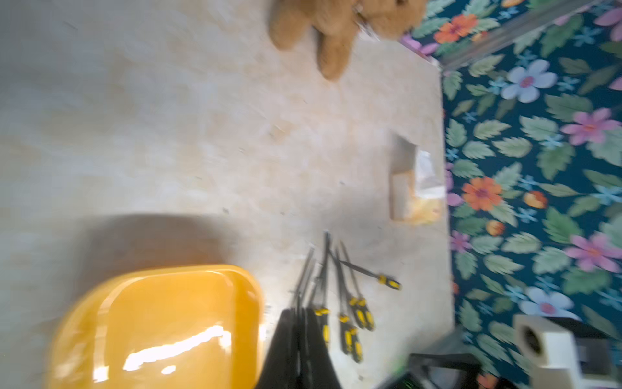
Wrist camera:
Q1. Give me the range from the camera to the spot at (x=561, y=275).
[A] 14.8 centimeters
[B] 48.9 centimeters
[C] 8.1 centimeters
[D] 26.9 centimeters
A1. B

Q2. I'm wondering how far the spot at (x=330, y=334) is from the spot at (x=422, y=108).
[A] 56.3 centimeters
[B] 32.6 centimeters
[C] 168.2 centimeters
[D] 97.3 centimeters
A2. A

Q3. Under 41 centimeters from the camera, the spot at (x=84, y=348)?
[A] No
[B] Yes
A3. B

Q4. Which one's further back, the spot at (x=422, y=108) or the spot at (x=356, y=316)?
[A] the spot at (x=356, y=316)
[B] the spot at (x=422, y=108)
A4. B

Q5. Which one is closer up, the spot at (x=511, y=204) or the spot at (x=330, y=334)?
[A] the spot at (x=330, y=334)
[B] the spot at (x=511, y=204)
A5. A

